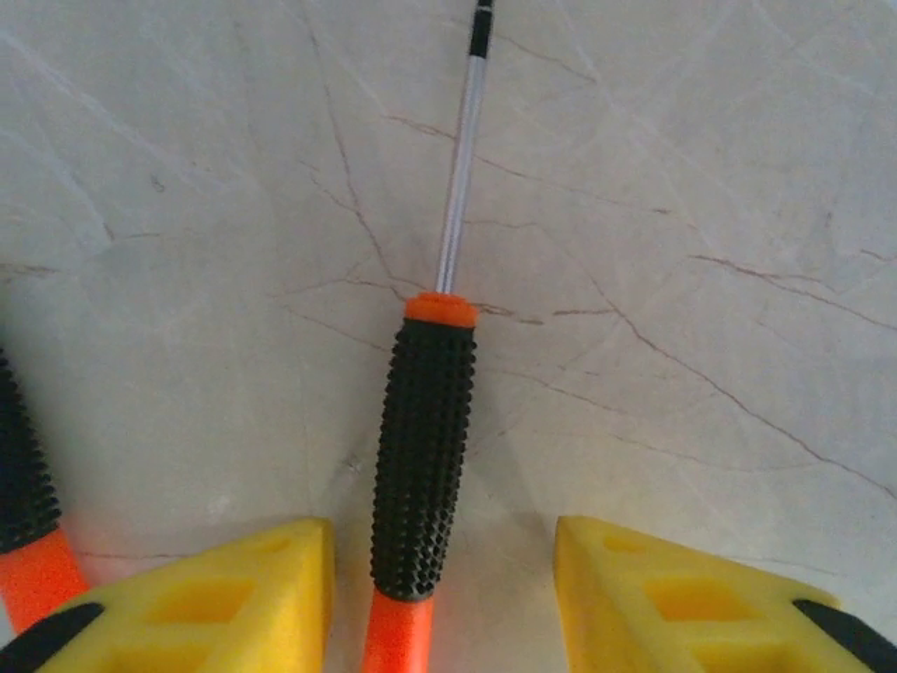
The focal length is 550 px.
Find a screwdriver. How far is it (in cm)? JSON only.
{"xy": [430, 368], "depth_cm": 7.9}
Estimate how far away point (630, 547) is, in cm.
7.8
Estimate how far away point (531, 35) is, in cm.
8.5
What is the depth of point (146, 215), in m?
0.087
